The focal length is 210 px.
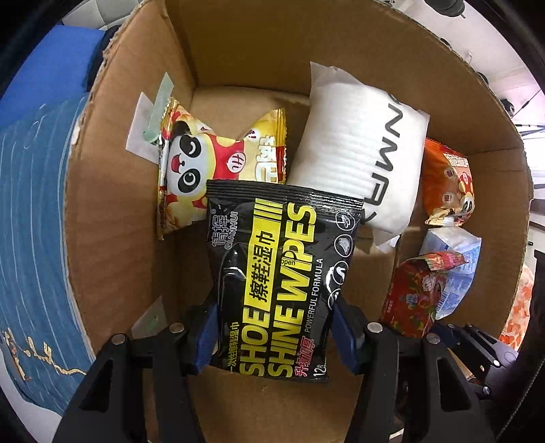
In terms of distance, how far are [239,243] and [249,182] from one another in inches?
1.14

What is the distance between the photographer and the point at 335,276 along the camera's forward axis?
0.322 ft

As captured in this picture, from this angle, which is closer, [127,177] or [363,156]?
[127,177]

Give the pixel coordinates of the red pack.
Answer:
(416, 293)

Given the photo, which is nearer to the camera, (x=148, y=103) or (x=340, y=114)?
(x=148, y=103)

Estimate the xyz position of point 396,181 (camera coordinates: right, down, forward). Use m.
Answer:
(0.074, -0.029, 0.108)

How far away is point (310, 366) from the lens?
0.333ft

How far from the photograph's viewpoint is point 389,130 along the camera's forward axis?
0.314 feet

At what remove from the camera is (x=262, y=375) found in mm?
101

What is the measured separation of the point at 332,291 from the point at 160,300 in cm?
10.7

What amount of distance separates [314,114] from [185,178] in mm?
82

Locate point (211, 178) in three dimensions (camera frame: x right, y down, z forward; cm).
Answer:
(-3.2, -2.6, 10.1)

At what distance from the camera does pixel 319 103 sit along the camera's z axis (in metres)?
0.105

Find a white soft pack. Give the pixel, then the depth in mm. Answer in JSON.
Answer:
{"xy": [361, 143], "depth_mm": 99}

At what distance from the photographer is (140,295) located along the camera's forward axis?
9.2 centimetres

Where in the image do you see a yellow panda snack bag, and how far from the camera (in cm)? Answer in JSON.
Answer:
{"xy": [211, 157], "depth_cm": 9.7}

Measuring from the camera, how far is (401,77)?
0.095 metres

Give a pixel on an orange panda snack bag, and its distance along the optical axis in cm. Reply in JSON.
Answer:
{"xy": [446, 181], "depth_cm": 13.8}

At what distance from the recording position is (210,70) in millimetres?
113

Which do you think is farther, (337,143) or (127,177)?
(337,143)

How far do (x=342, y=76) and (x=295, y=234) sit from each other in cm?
9.6

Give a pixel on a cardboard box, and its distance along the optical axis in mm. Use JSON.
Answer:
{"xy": [112, 204], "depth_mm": 66}

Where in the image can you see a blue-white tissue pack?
[454, 272]
